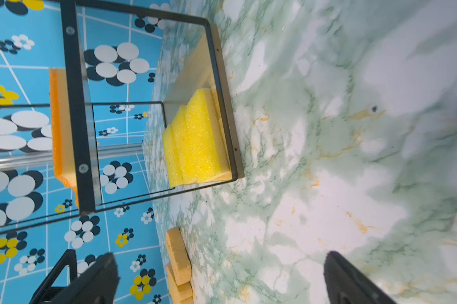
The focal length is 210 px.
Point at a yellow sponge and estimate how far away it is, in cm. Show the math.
Position in the image: (210, 159)
Edges: (193, 95), (214, 180)
Size in the image = sqrt((214 - 193)^2 + (180 - 95)^2) = 88 px
Physical size: about 11.7 cm
Depth = focal length * physical size / size in the image = 210 * 11.7 / 88 = 27.9 cm
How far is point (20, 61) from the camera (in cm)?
51.9
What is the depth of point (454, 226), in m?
0.108
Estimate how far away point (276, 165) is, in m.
0.216
